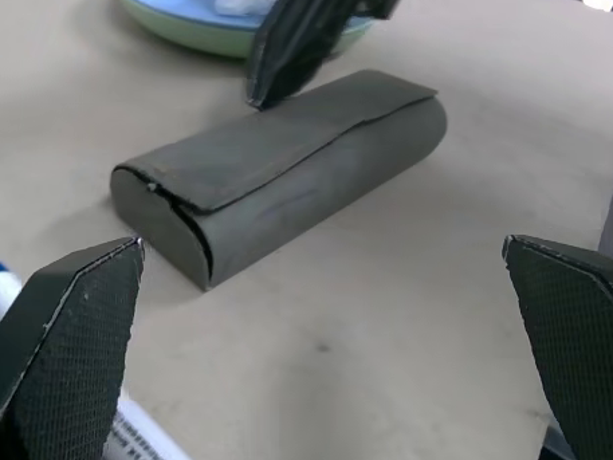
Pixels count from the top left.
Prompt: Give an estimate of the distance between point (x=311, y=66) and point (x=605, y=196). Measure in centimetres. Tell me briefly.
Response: The estimated distance from point (x=605, y=196) to point (x=311, y=66) is 15.5 cm.

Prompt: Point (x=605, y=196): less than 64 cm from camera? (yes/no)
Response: yes

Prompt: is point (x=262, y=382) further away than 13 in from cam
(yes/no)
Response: no

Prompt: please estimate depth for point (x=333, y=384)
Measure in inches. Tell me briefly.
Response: Measured from the camera, point (x=333, y=384) is 6.0 in away.

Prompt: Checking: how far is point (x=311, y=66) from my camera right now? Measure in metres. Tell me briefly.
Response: The camera is separated from point (x=311, y=66) by 0.230 m.

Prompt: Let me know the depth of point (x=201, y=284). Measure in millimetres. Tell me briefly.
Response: From where the picture was taken, point (x=201, y=284) is about 174 mm away.

